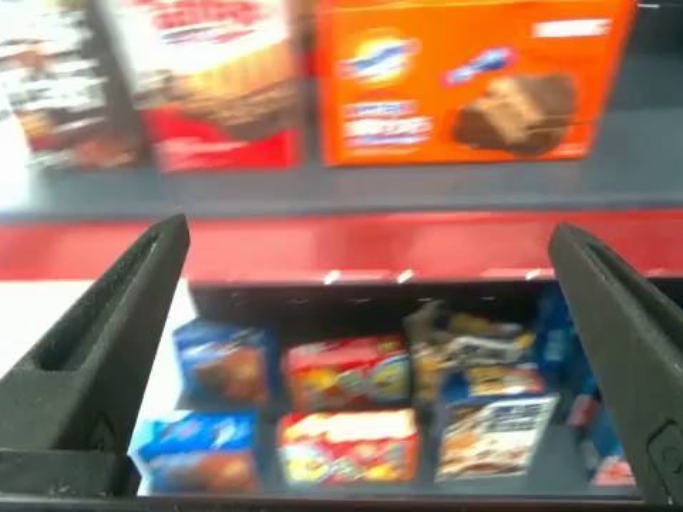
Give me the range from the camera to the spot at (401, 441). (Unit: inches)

Approx. 18.8 inches

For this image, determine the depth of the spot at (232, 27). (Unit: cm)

Approx. 25.8 centimeters

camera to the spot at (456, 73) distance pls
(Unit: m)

Approx. 0.272 meters

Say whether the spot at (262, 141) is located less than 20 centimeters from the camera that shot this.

No

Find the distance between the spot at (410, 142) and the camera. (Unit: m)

Approx. 0.298 meters

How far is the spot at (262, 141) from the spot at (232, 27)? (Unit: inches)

Approx. 2.6 inches

